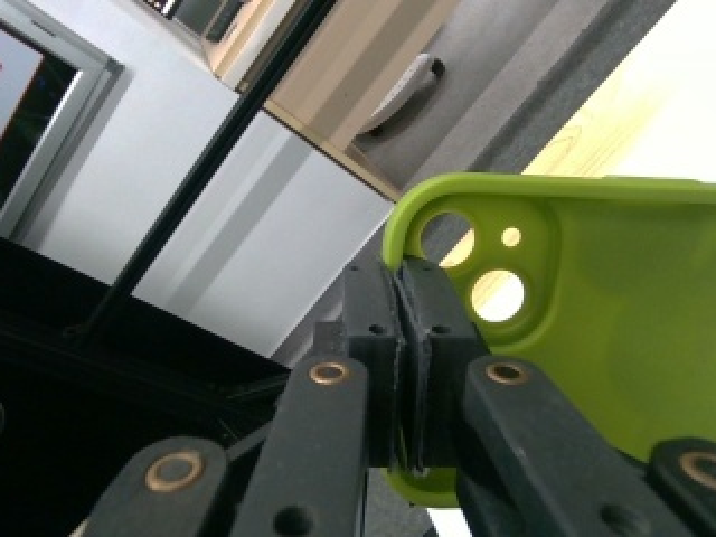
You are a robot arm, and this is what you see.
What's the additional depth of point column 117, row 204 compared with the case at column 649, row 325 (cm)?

It's 114.0cm farther away.

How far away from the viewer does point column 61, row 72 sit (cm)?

Close to 104.6cm.

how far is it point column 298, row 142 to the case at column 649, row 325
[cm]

About 128.8cm.

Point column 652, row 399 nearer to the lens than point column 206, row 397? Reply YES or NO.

YES.

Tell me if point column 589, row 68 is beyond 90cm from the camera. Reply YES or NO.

YES.

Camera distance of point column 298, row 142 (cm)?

Approximately 131.8cm.

